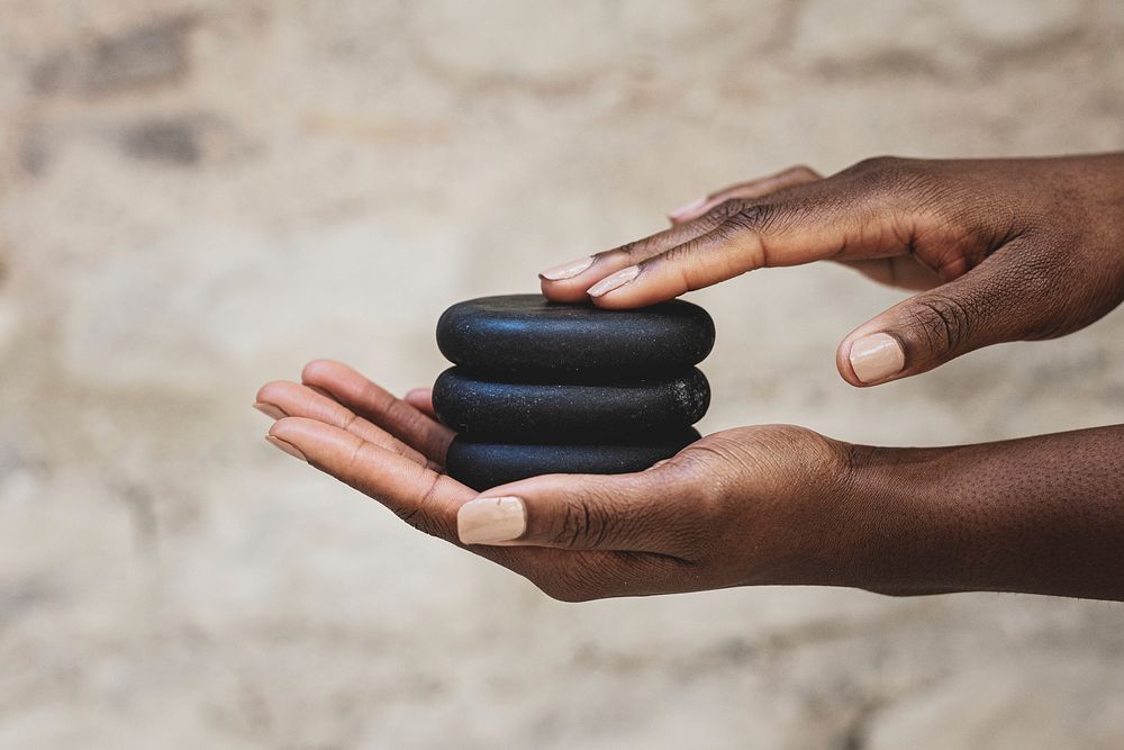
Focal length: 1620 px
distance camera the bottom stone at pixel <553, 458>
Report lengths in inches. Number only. 17.6
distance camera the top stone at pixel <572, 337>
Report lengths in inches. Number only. 17.5
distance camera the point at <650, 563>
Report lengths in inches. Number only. 17.1
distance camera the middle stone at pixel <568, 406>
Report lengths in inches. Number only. 17.5
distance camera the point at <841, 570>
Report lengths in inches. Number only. 18.1
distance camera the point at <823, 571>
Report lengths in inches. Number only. 18.0
